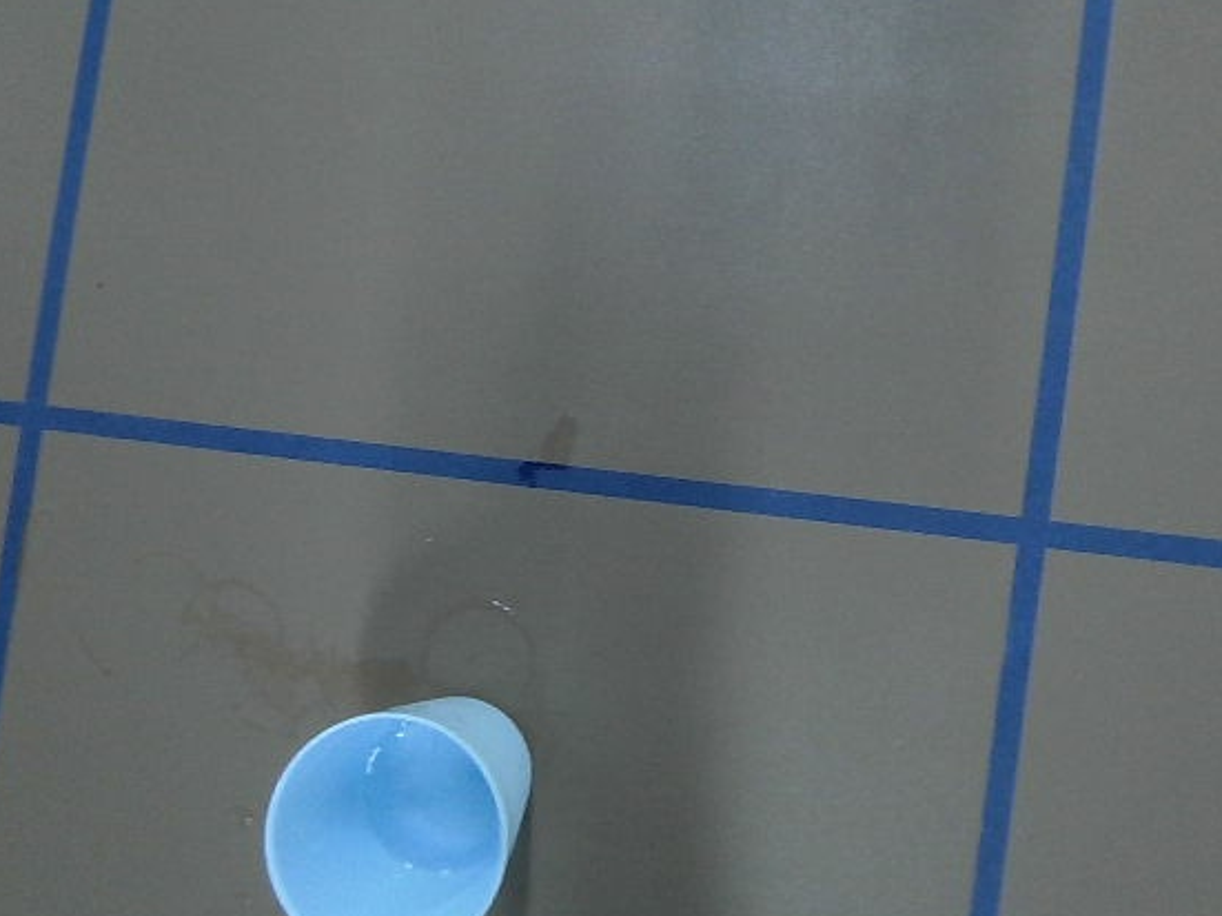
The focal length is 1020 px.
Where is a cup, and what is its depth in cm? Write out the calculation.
Pixel: (395, 812)
Edges: (277, 785), (507, 862)
Size in pixels = sqrt((507 - 277)^2 + (862 - 785)^2) = 243 px
Actual size: about 8.7 cm
Distance from the camera = focal length * actual size / size in pixels = 1020 * 8.7 / 243 = 36.5 cm
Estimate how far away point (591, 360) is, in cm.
38.6
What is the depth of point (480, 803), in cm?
37.8
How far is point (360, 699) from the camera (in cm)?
38.4
